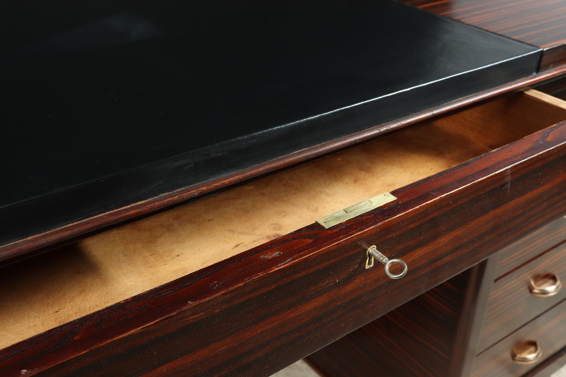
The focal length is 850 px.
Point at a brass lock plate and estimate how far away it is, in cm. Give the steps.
Pixel: (355, 210)
Edge pixels: (320, 224), (392, 195)
Apparent size = √((392 − 320)² + (224 − 195)²) = 78 px
Physical size ≈ 6.3 cm
Depth = focal length × physical size ÷ apparent size = 850 × 6.3 ÷ 78 = 68.7 cm
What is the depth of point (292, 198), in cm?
84.9
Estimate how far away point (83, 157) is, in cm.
65.5
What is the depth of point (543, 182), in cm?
78.9
